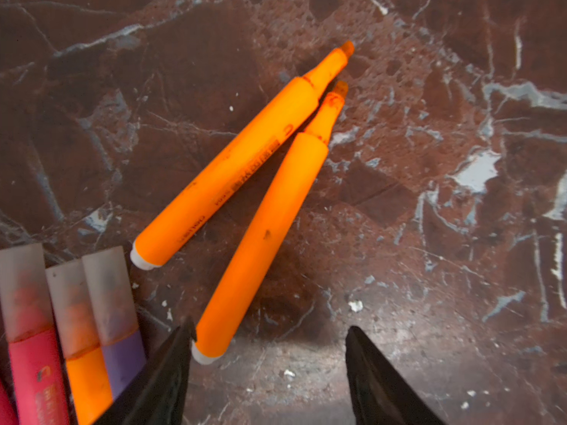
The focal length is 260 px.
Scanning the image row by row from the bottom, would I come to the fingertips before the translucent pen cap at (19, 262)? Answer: yes
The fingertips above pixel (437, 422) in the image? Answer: yes
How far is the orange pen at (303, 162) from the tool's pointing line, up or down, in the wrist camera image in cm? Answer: 5.3 up
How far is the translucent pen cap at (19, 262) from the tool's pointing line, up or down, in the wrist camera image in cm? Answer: 1.6 up
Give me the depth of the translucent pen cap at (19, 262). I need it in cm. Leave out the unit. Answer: 10.8
